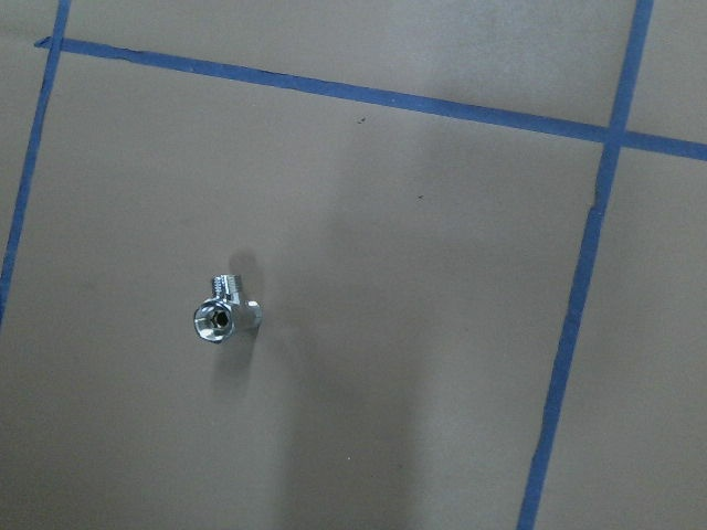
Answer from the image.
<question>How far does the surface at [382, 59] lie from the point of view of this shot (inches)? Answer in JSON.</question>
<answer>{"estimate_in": 13.5}</answer>
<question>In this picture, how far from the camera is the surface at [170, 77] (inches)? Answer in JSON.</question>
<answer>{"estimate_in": 14.4}</answer>
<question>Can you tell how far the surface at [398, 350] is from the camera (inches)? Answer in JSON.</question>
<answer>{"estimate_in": 13.3}</answer>
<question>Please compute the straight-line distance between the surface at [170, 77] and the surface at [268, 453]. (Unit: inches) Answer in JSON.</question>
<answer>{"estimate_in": 10.8}</answer>
